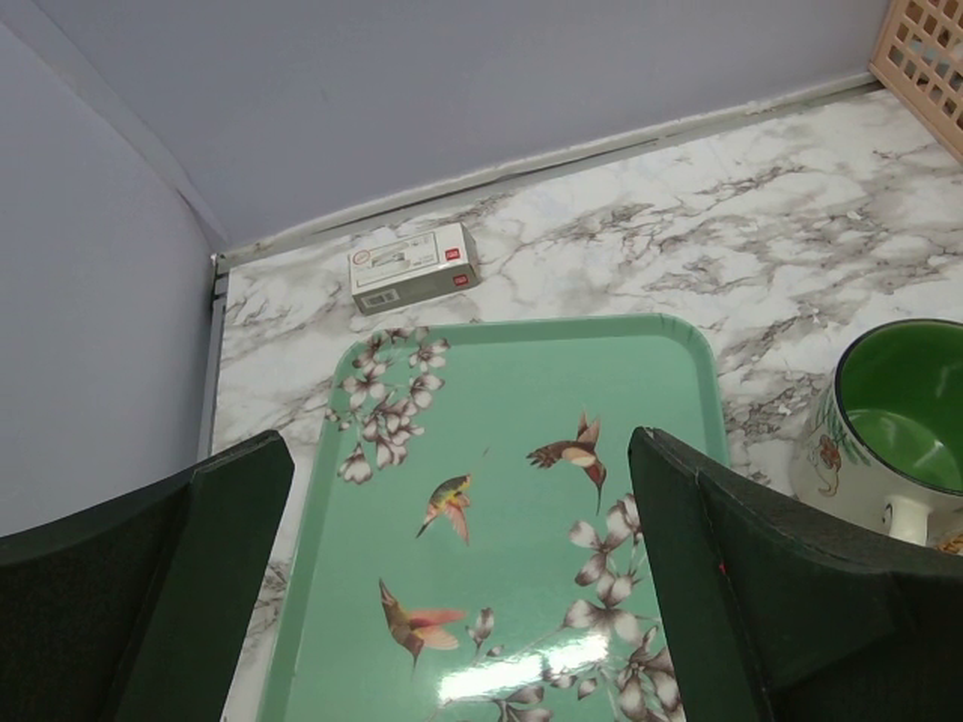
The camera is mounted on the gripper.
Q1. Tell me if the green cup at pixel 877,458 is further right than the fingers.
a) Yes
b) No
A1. a) Yes

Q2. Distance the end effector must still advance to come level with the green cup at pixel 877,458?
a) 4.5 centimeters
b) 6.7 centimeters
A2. b) 6.7 centimeters

